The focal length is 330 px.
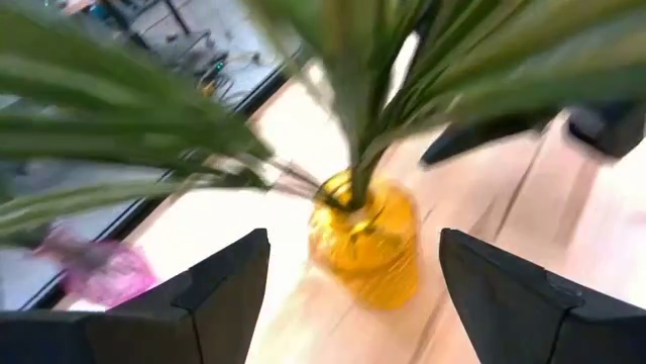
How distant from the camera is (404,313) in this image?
0.237 m

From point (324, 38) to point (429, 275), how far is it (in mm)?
210

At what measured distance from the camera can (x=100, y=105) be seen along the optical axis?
7.1cm

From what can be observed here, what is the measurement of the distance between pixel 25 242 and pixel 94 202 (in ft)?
0.681

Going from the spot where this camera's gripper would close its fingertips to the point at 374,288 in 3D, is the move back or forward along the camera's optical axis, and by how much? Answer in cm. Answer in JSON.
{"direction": "forward", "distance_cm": 10.0}

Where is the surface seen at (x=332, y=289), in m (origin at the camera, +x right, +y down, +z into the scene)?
(0.005, 0.085, 0.267)

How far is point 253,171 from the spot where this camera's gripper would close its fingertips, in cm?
4.8

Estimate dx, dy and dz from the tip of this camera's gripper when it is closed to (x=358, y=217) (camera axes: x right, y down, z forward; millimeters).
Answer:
(8, -1, 75)

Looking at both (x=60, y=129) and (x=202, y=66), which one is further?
(x=202, y=66)

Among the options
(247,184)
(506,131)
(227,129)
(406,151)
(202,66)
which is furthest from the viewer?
(202,66)

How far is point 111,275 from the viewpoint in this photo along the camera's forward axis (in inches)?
11.29

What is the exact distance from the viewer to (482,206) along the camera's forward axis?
271 mm

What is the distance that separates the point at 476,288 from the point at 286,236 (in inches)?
9.70

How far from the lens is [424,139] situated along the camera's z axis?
342 millimetres

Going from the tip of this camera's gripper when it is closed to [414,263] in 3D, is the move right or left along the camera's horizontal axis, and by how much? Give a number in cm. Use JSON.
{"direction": "right", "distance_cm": 4.9}

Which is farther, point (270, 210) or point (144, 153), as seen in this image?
point (270, 210)

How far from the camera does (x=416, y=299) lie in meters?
0.241

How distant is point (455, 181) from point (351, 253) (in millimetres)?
153

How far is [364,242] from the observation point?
0.615 feet

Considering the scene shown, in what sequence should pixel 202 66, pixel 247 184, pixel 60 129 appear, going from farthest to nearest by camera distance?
pixel 202 66 > pixel 247 184 > pixel 60 129

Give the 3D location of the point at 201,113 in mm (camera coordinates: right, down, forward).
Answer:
(-34, -20, 90)

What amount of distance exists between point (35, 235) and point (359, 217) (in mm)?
248

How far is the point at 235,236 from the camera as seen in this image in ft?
1.108

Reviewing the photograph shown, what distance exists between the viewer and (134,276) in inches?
12.06

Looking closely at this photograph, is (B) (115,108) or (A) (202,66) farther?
(A) (202,66)

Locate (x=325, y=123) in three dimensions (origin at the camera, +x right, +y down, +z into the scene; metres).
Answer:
(-0.001, -0.076, 0.410)

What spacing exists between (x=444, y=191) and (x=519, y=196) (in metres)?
0.059
